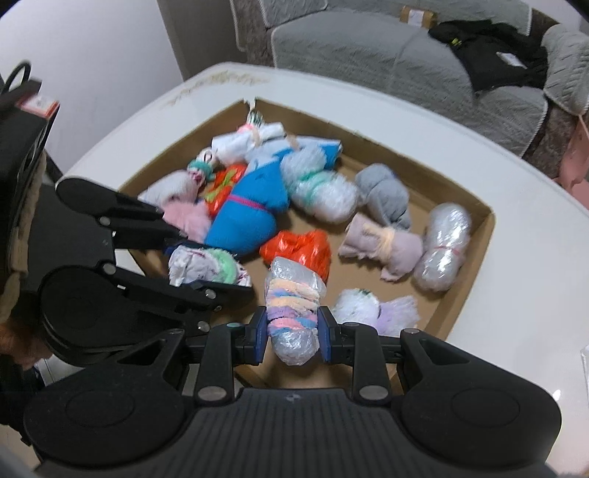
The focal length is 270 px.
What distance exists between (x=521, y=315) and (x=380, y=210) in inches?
5.79

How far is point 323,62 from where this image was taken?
0.783 m

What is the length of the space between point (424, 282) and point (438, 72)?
2.512 ft

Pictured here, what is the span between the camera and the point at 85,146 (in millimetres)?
767

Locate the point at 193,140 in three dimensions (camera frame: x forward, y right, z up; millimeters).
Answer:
(244, -105, 112)

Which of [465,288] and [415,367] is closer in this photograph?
[415,367]

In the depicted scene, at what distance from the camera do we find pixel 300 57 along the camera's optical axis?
2.633 feet

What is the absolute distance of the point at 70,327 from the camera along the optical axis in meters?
0.074

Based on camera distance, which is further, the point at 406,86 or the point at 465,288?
the point at 406,86

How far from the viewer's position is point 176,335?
82mm

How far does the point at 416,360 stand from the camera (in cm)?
6.8

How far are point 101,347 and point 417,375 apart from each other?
0.372 ft

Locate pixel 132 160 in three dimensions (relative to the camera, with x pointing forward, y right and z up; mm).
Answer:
(306, -224, 124)

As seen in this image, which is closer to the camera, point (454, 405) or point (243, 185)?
point (454, 405)

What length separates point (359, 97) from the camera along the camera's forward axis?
31.8 centimetres

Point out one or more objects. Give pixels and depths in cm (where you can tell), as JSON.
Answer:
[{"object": "shallow cardboard tray", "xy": [475, 235]}, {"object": "grey sofa", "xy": [387, 48], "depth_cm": 64.6}]

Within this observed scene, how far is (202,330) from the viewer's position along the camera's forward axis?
0.417ft

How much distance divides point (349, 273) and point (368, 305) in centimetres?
4.1
